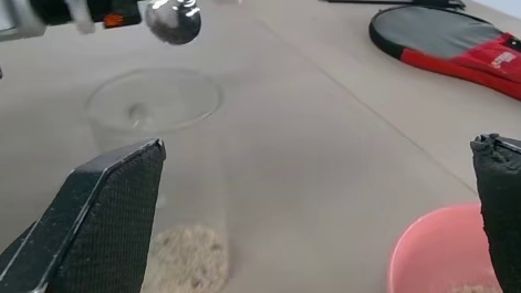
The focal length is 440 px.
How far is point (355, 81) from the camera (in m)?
0.483
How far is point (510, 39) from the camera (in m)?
0.535
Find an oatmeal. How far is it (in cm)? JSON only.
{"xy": [185, 264], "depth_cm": 26.9}
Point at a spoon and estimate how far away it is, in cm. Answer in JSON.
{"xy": [174, 19], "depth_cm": 34.6}
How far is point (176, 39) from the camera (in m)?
0.361
